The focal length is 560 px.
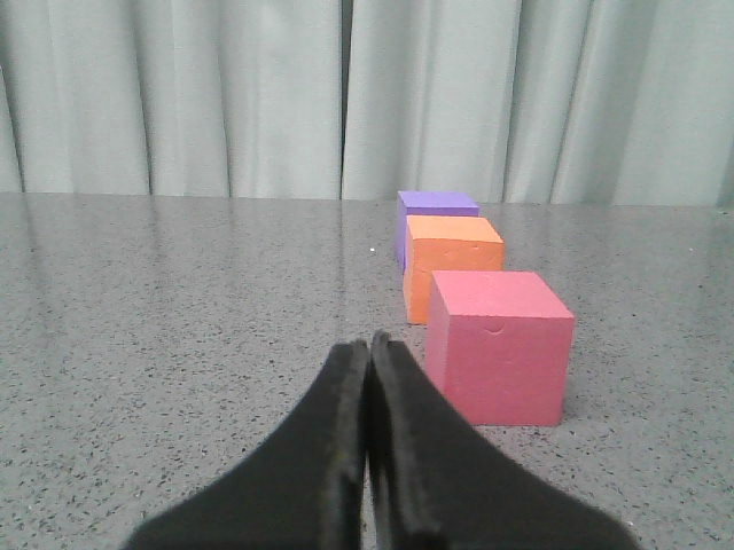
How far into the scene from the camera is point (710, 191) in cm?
75.9

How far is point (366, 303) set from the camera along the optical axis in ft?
1.382

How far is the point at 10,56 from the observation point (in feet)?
2.205

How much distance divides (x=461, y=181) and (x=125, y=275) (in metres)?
0.436

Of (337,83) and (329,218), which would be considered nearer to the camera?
(329,218)

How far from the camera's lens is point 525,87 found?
707mm

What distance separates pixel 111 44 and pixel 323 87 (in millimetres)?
250

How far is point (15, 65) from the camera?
675mm

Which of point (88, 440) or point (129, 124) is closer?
point (88, 440)

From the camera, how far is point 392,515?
76 mm

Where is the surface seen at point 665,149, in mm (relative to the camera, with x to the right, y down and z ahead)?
(388, -131, 740)

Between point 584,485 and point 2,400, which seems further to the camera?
point 2,400

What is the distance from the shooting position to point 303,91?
27.59 inches

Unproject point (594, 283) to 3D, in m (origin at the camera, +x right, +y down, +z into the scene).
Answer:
(0.190, 0.028, 0.474)

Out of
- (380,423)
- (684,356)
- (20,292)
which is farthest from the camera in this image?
(20,292)

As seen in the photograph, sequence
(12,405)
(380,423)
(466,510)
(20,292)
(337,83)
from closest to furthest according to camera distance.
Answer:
(466,510), (380,423), (12,405), (20,292), (337,83)

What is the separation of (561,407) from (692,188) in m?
0.605

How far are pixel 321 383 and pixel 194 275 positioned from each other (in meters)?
0.392

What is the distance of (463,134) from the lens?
2.345 ft

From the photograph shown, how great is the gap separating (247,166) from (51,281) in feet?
1.079

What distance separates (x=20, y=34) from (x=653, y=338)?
73.3 centimetres

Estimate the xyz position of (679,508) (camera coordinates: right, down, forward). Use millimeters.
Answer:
(129, 107, 234)

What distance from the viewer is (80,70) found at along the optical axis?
0.667 meters
